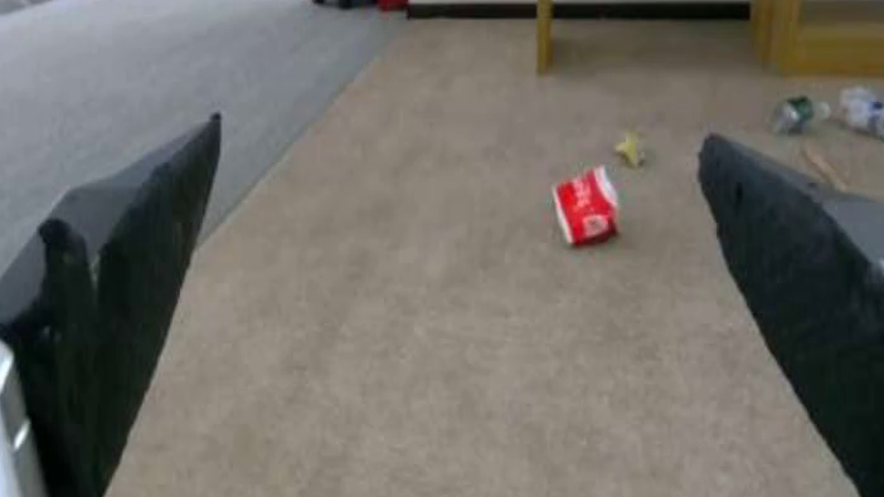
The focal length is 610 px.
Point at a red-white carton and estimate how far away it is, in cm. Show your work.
Pixel: (587, 206)
Edge pixels: (557, 215), (618, 198)
Span in pixels = sqrt((618 - 557)^2 + (215 - 198)^2) = 63 px
True span ≈ 10.3 cm
Distance = focal length * true span / span in pixels = 610 * 10.3 / 63 = 99.7 cm
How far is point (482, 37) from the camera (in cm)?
215.8
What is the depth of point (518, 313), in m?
0.883
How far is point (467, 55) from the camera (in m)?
1.962
